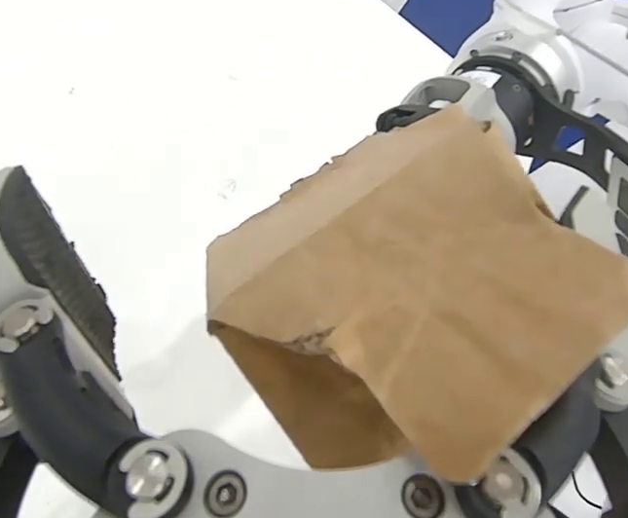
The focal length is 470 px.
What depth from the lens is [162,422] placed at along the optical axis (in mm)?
354

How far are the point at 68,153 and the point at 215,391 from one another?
0.230m

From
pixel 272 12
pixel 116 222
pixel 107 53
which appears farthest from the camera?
pixel 272 12

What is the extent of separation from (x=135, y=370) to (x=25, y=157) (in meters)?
0.194

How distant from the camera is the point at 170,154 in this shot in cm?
42.2

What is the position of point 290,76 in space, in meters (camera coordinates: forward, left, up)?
(0.510, 0.027, 0.207)

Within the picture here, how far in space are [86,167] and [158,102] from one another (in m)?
0.097

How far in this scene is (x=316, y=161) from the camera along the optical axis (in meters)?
0.484

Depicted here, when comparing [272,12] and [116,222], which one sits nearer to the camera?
[116,222]

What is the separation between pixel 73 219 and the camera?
37.1 centimetres

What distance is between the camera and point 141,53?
44.3 cm

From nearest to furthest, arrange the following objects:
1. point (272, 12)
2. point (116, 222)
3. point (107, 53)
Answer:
point (116, 222) < point (107, 53) < point (272, 12)

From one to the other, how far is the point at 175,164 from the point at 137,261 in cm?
9.8

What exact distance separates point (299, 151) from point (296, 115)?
0.046 metres

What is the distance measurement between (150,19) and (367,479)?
0.515 m

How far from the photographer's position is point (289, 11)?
0.544m

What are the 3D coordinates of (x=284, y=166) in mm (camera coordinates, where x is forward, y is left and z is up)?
(468, 30, 93)

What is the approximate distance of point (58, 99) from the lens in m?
0.394

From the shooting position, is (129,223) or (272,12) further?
(272,12)

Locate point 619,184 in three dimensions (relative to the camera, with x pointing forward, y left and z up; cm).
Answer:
(20.7, -14.1, 3.3)

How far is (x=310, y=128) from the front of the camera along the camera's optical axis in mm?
497

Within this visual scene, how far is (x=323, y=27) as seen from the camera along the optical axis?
55.7 centimetres
